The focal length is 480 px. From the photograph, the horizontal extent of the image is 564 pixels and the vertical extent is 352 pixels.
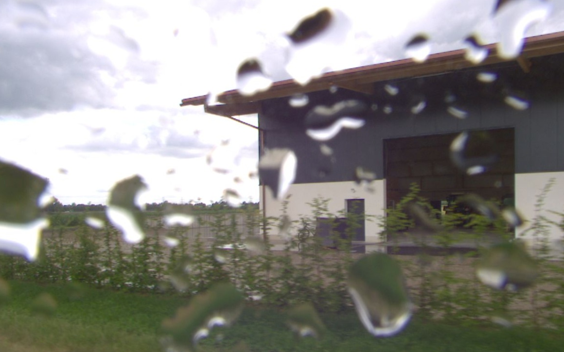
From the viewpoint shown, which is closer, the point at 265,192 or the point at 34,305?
the point at 34,305

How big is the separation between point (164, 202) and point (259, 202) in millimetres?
17995

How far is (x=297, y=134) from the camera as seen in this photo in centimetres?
2671

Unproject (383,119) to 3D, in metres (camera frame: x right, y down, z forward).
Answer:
(5.08, -2.69, 24.13)

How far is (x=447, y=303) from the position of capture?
21.6ft

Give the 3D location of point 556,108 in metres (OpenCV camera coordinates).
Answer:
(11.52, -2.72, 20.28)

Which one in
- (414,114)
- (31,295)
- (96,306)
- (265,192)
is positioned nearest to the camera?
(96,306)

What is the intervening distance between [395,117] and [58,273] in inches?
685

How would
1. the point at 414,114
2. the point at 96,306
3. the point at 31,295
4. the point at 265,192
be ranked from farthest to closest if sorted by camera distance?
the point at 265,192
the point at 414,114
the point at 31,295
the point at 96,306

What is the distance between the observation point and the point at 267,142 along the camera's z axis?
27732mm

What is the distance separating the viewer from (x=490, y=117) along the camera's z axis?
70.8ft

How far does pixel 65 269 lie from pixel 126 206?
111 inches

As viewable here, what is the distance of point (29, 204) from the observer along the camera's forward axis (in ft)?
39.6

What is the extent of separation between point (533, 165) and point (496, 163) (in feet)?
73.4

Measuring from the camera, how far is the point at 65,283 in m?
11.2

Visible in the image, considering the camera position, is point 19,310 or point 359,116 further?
point 359,116

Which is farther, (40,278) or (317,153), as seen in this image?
(317,153)

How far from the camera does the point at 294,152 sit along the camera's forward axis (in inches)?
1053

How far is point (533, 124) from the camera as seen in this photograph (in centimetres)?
2067

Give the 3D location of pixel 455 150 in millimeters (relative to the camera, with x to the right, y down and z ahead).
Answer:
(15663, -2176, 43210)

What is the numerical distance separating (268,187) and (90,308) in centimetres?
1887

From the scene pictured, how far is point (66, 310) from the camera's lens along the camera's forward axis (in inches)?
353

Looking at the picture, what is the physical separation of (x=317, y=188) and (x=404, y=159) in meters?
22.2
